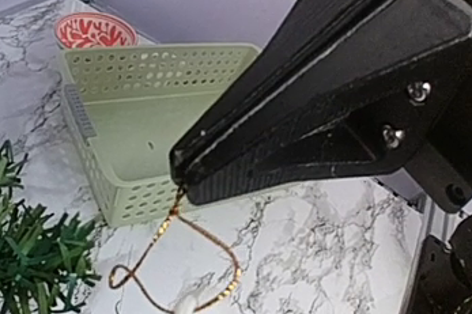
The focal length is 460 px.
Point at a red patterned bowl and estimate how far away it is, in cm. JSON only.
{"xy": [80, 30], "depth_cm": 63.7}
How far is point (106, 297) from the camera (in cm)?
40.7
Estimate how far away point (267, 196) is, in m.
0.55
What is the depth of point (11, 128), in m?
0.52
